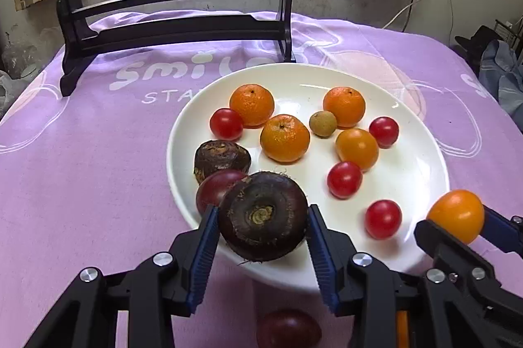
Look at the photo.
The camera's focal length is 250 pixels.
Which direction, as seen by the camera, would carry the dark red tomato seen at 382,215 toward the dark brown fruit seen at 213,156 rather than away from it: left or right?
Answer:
Left
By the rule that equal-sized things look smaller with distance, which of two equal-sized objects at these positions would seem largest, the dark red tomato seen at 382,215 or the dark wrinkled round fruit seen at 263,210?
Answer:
The dark wrinkled round fruit
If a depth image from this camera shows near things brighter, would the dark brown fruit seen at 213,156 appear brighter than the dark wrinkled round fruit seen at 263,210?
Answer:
No
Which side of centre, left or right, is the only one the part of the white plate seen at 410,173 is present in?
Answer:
Right
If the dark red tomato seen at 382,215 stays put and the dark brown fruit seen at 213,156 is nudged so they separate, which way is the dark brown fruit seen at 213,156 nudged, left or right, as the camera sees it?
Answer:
Left
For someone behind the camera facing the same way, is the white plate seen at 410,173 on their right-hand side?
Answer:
Yes
